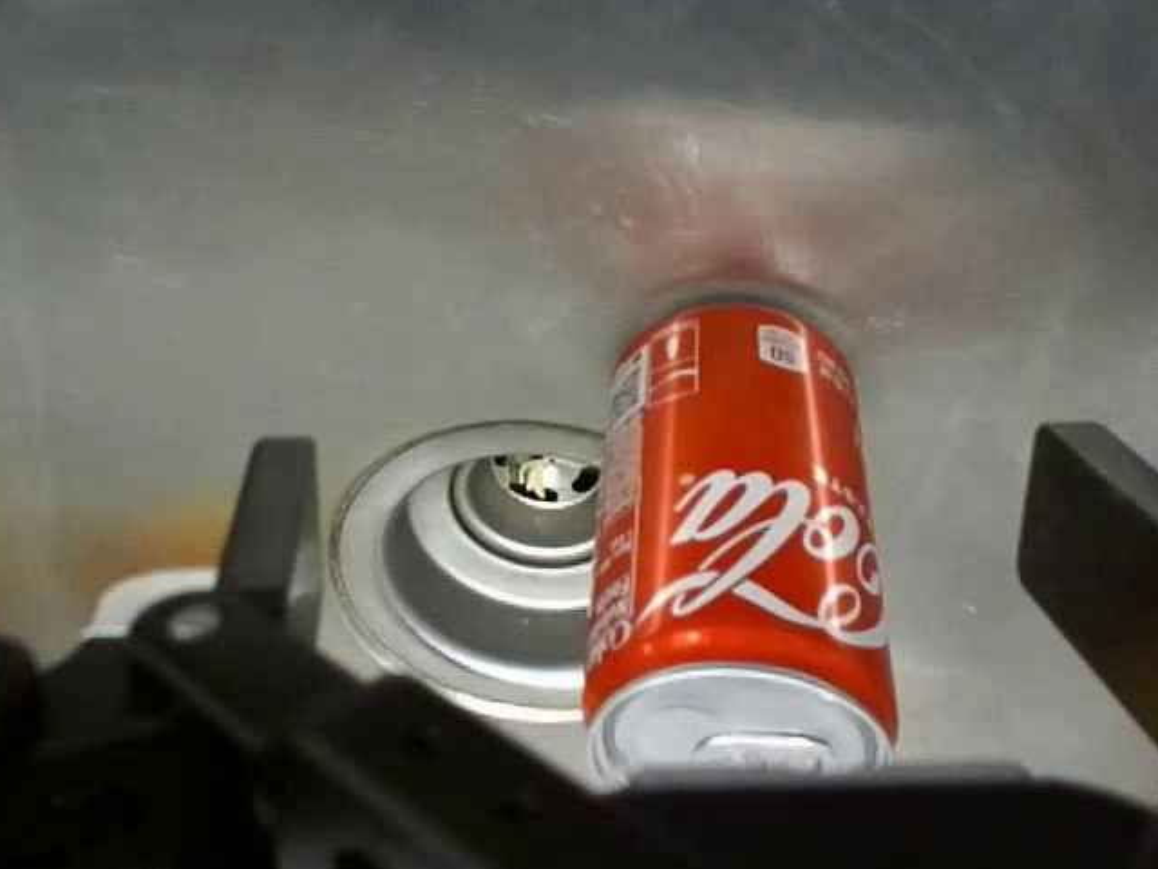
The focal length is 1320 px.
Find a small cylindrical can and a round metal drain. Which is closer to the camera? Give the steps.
Small cylindrical can: pixel (739, 683), depth ≈ 22.6 cm
Round metal drain: pixel (464, 529), depth ≈ 40.8 cm
Comparison: 22.6 < 40.8
Closer: small cylindrical can
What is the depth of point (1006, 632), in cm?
34.8
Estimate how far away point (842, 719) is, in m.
0.23
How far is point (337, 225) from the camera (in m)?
0.30
